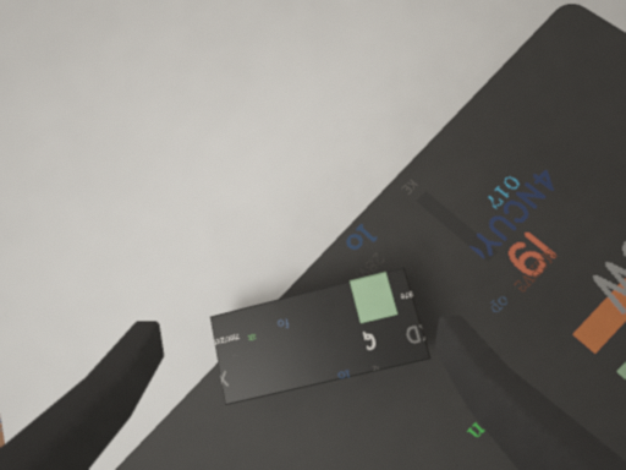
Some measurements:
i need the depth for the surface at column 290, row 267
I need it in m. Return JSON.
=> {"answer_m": 0.216}
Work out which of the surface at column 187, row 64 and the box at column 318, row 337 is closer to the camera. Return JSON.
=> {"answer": "box at column 318, row 337"}
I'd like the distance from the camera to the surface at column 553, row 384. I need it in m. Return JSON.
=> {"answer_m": 0.185}
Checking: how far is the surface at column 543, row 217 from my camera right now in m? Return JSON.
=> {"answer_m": 0.200}
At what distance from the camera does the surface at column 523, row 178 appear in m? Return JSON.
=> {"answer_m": 0.205}
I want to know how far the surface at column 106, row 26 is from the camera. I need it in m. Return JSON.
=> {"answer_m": 0.265}
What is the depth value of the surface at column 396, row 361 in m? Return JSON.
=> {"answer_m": 0.173}
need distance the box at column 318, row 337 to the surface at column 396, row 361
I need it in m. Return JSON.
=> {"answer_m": 0.038}
